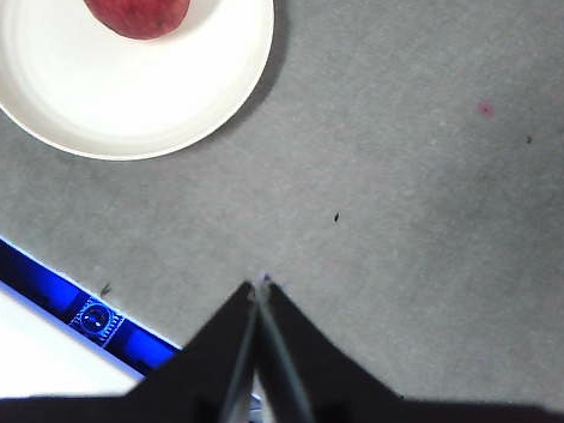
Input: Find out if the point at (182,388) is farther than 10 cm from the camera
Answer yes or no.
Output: No.
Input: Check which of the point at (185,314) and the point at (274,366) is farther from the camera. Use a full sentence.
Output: Comparing how far the point at (185,314) and the point at (274,366) are from the camera, the farther is the point at (185,314).
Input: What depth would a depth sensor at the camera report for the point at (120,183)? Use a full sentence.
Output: The distance from the camera to the point at (120,183) is 36.5 cm.
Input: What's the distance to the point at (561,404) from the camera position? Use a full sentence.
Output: The photo places the point at (561,404) at a depth of 37.3 cm.
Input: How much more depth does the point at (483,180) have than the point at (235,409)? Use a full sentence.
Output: Taking the point at (235,409) as the reference, the point at (483,180) is farther away by 29.9 cm.
